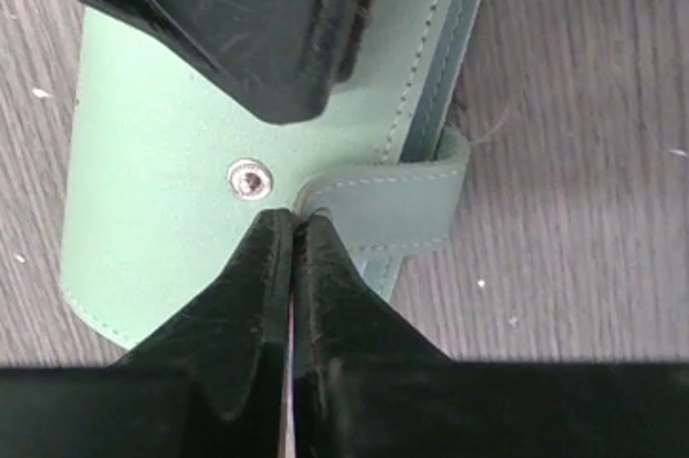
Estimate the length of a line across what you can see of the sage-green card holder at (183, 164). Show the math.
Real size ≈ 8.0 cm
Edges: (77, 104), (469, 145)
Size in pixels = sqrt((469 - 77)^2 + (145 - 104)^2) = 394 px
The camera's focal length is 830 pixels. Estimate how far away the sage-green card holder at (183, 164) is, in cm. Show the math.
Distance from the camera = focal length * real size / size in pixels = 830 * 8.0 / 394 = 16.9 cm
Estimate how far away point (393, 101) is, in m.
0.153
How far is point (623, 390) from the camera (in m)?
0.033
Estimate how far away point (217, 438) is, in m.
0.045
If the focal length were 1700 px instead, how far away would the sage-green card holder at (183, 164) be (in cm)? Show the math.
Distance from the camera = focal length * real size / size in pixels = 1700 * 8.0 / 394 = 34.5 cm
